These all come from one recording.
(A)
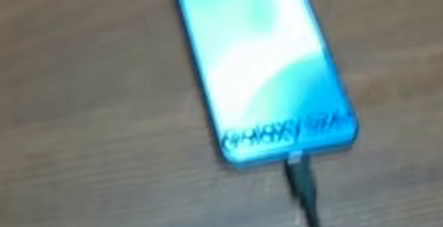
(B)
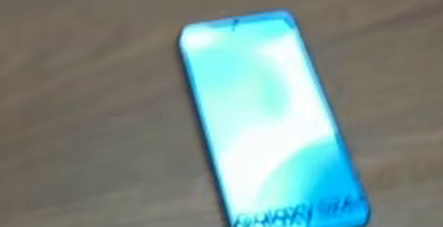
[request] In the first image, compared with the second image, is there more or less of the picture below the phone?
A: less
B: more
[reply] B
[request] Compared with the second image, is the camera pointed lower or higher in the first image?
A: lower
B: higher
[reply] A
